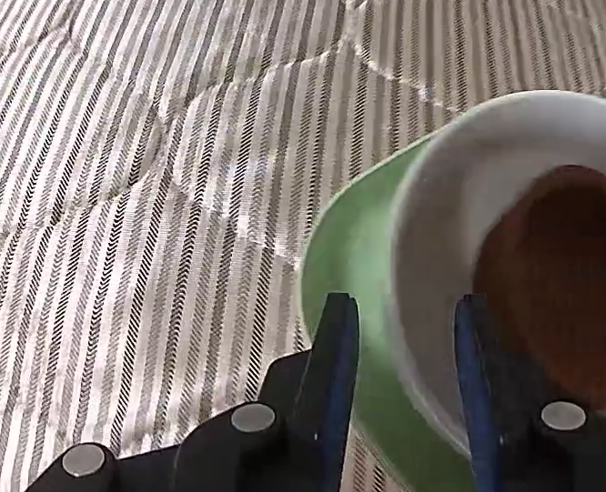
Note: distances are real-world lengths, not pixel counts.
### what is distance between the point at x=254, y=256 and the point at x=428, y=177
Close to 0.092 metres.

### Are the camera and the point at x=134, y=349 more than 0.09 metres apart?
Yes.

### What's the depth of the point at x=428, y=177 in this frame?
Roughly 0.147 metres.

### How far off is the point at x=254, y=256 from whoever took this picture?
It's about 0.219 metres away.

